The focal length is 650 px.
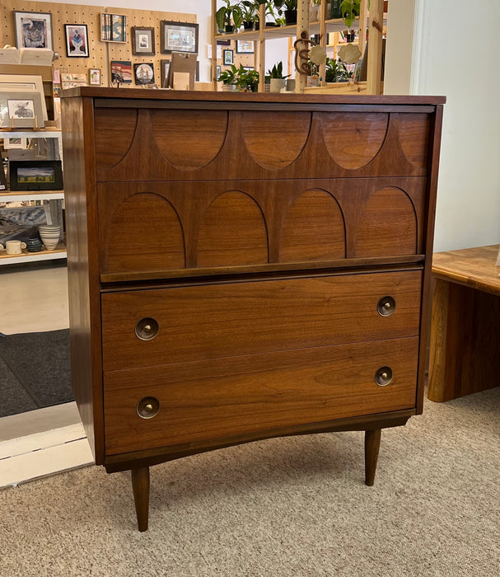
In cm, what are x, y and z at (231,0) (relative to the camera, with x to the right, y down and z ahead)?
(-23, -365, 828)

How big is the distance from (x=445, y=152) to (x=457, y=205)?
0.82 ft

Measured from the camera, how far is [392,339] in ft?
6.09

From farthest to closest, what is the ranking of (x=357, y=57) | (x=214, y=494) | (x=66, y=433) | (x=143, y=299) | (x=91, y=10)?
1. (x=91, y=10)
2. (x=357, y=57)
3. (x=66, y=433)
4. (x=214, y=494)
5. (x=143, y=299)

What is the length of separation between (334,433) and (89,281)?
1.23 meters

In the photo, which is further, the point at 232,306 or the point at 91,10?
the point at 91,10

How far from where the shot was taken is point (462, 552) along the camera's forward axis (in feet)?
5.63

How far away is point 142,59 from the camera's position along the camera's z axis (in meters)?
8.20

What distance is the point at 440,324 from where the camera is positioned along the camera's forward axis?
260cm

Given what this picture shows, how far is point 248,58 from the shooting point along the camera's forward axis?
912 cm

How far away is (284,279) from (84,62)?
22.9 ft

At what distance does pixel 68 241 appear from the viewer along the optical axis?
77.0 inches

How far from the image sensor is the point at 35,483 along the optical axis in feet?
6.67

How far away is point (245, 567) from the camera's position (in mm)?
1652

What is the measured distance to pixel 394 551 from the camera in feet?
5.65

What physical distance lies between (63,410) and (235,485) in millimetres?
891

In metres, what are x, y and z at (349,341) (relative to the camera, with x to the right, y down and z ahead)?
(0.28, 0.15, 1.81)

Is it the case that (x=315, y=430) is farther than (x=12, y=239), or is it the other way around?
(x=12, y=239)

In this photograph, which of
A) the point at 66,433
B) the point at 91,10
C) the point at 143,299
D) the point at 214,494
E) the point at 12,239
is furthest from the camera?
the point at 91,10

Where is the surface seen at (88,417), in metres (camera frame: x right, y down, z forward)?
(-0.42, 0.34, 1.71)

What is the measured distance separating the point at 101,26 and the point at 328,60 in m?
4.74

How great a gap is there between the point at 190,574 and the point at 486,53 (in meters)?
2.33

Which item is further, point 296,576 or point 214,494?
point 214,494
